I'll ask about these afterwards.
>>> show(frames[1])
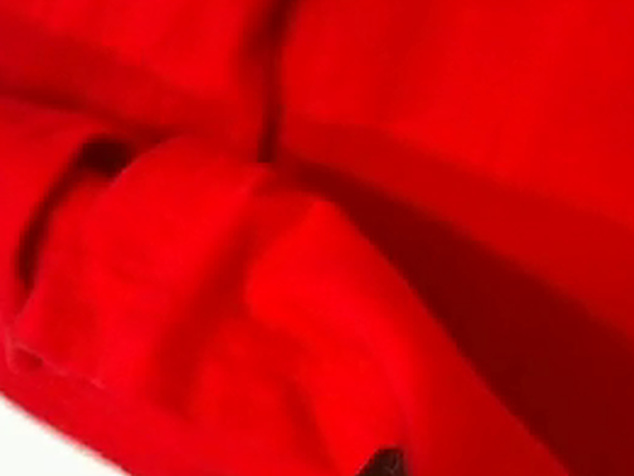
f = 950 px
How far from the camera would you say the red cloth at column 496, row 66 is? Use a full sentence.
The image puts the red cloth at column 496, row 66 at a depth of 21.0 cm.
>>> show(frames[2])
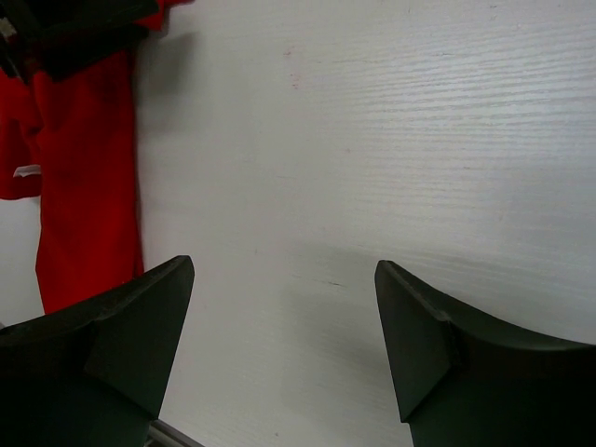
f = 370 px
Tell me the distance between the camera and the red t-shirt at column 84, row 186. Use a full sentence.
The red t-shirt at column 84, row 186 appears at a camera distance of 32.1 cm.
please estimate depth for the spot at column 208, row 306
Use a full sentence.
The camera sees the spot at column 208, row 306 at a depth of 28.3 cm.
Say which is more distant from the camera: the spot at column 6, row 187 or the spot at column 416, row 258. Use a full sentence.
As for the spot at column 6, row 187 and the spot at column 416, row 258, the farther away is the spot at column 6, row 187.
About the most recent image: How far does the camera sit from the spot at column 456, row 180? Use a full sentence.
In camera coordinates, the spot at column 456, row 180 has a depth of 18.9 cm.
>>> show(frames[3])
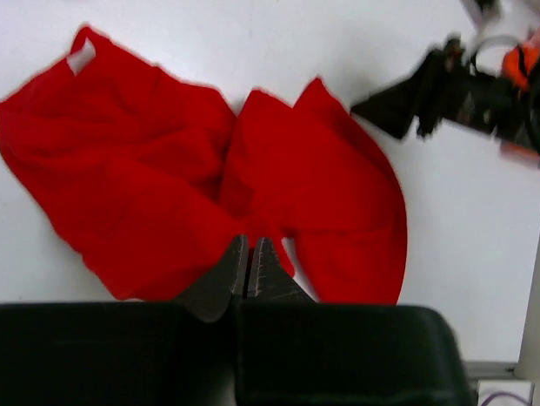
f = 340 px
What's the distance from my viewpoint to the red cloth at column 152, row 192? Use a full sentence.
The z-distance from the camera to the red cloth at column 152, row 192 is 32.7 cm.
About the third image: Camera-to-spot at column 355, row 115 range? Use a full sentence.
The camera's distance to the spot at column 355, row 115 comes out to 44.1 cm.
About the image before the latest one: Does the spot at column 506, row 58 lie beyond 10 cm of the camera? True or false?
True
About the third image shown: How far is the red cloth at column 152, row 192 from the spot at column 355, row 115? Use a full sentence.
As the crow flies, the red cloth at column 152, row 192 to the spot at column 355, row 115 is 27.1 cm.
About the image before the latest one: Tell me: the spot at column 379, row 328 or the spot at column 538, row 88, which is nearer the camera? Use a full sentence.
Comparing the spot at column 379, row 328 with the spot at column 538, row 88, the nearer to the camera is the spot at column 538, row 88.
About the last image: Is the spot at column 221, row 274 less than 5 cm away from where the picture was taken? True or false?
False
